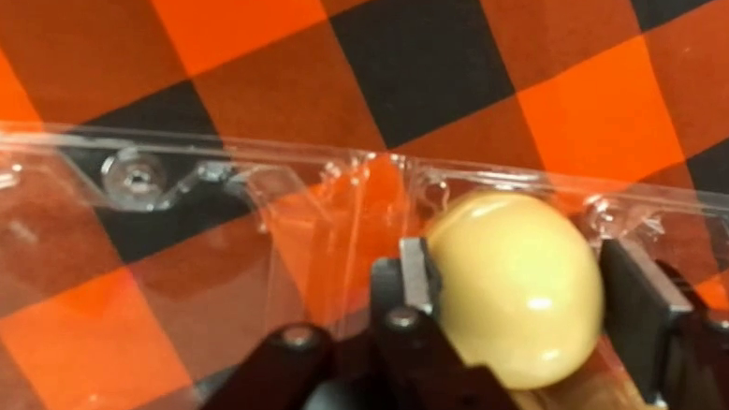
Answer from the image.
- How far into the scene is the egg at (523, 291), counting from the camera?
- 0.150 m.
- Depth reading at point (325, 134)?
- 0.193 m.
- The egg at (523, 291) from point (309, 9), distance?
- 0.095 m.
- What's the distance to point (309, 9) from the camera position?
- 0.187 m.
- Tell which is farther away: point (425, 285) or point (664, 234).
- Point (664, 234).
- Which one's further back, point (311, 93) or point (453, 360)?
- Point (311, 93).
